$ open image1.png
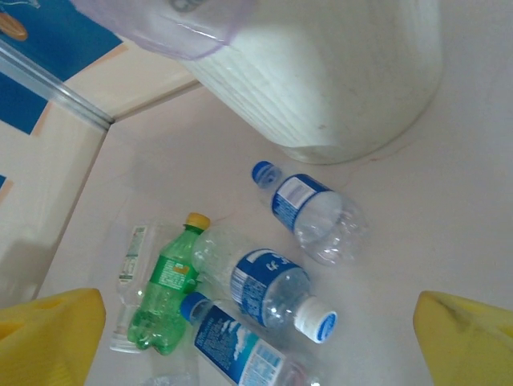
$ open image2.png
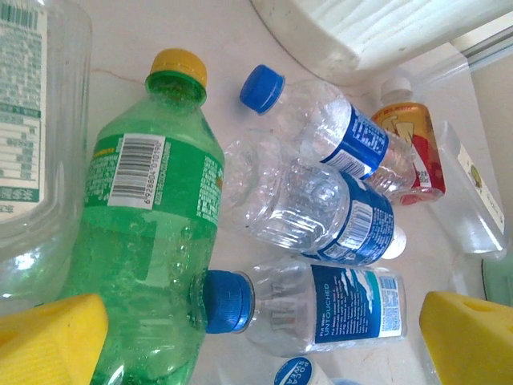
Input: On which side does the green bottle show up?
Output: Left
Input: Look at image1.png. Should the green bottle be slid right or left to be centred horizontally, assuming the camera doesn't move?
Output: Right
